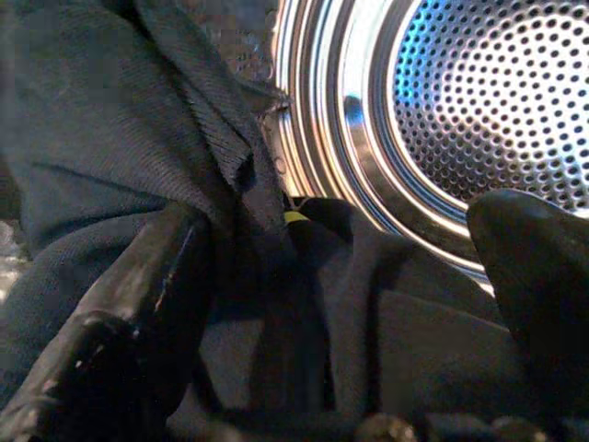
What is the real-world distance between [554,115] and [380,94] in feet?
0.625

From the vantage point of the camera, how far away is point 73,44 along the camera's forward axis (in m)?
0.101

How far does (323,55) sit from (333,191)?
0.167 meters

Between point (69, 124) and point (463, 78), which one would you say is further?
point (463, 78)

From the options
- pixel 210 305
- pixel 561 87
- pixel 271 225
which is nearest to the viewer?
pixel 210 305

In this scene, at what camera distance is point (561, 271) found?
6.7 centimetres

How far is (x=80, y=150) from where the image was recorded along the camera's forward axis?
9.7 cm

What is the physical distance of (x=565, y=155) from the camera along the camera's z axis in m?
0.396

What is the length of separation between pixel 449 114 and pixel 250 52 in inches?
9.96

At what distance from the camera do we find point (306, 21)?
44.2 cm

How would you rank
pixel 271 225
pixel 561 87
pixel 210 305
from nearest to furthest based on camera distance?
1. pixel 210 305
2. pixel 271 225
3. pixel 561 87

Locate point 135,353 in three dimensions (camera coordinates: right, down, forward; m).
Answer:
(-0.025, 0.022, 0.059)

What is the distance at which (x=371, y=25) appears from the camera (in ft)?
1.454

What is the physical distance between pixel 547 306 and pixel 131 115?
107mm

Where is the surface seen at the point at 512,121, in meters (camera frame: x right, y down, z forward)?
(0.245, -0.108, 0.418)

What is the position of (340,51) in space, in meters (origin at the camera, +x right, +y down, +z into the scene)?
(0.056, -0.202, 0.455)

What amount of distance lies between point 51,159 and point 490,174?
44.5cm

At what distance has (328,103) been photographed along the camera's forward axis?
47.1 cm

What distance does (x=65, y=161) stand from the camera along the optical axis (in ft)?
0.323

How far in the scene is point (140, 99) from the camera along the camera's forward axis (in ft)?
0.336

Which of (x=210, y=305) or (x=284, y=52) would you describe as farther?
(x=284, y=52)

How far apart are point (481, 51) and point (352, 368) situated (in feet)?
1.445
